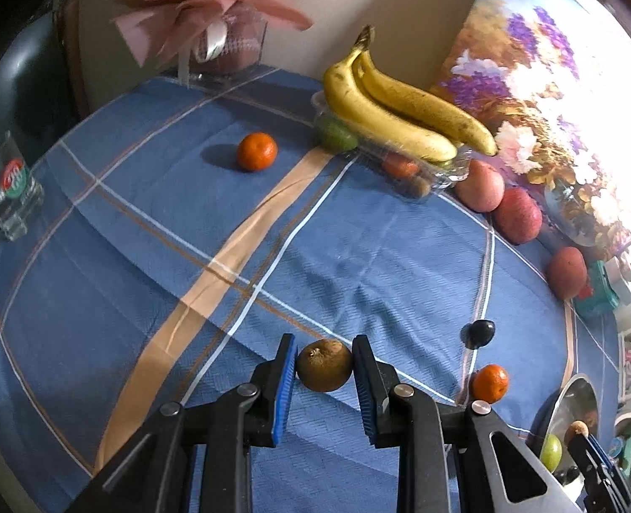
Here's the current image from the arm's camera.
1. From where the camera stands, is point (465, 299) or point (512, 170) closer? Use a full sentence.
In this photo, of point (465, 299) and point (512, 170), the one closer to the camera is point (465, 299).
2. At which pixel can you see a brown kiwi, and how far away, in inches?
(324, 365), 4.0 in
